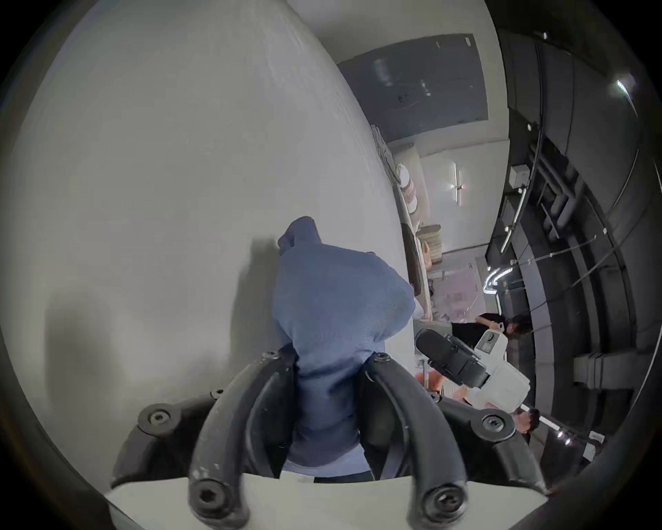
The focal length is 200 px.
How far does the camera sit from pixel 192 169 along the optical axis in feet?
0.29

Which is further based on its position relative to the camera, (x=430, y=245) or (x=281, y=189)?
(x=430, y=245)

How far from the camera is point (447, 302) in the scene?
6451mm

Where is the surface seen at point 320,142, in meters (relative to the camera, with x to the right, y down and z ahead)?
(-0.017, -0.187, 0.263)

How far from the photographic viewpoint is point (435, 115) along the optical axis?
80.95 inches

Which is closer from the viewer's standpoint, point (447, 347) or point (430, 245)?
point (447, 347)

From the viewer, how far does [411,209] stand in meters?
3.12

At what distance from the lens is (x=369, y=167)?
586mm

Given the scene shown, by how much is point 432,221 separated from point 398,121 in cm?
260.1

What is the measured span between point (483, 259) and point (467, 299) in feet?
5.07

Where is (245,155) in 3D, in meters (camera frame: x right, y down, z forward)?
(-0.068, -0.085, 0.129)

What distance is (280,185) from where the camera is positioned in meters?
0.17

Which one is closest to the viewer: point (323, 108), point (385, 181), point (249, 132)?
point (249, 132)

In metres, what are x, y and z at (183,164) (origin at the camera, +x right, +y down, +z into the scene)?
(-0.087, -0.059, 0.084)

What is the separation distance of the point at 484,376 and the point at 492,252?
6.62m

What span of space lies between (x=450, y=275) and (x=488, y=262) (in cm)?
155.2

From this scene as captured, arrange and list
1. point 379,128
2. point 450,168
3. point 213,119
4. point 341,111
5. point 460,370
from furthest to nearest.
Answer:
1. point 450,168
2. point 379,128
3. point 341,111
4. point 460,370
5. point 213,119

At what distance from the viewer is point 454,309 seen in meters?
6.22

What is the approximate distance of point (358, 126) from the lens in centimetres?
61.5

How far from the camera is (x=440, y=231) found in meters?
4.48

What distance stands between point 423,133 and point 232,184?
131.20 inches

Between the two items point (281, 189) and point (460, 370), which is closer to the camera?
point (281, 189)

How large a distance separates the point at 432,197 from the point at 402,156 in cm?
138.1
